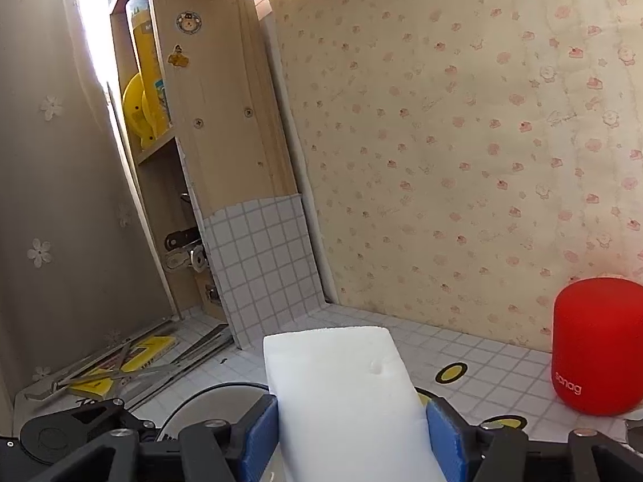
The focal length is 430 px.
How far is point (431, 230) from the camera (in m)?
0.391
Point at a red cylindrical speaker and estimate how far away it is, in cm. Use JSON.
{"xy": [604, 319], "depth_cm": 23.4}
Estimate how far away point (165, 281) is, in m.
0.624
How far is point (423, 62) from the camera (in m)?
0.307
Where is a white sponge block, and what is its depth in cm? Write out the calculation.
Pixel: (354, 427)
Opposite edges: (281, 448), (426, 420)
Apparent size = √((426 − 281)² + (448 − 420)²) = 148 px
Real size ≈ 4.4 cm
Distance from the camera = focal length × real size ÷ apparent size = 430 × 4.4 ÷ 148 = 12.8 cm
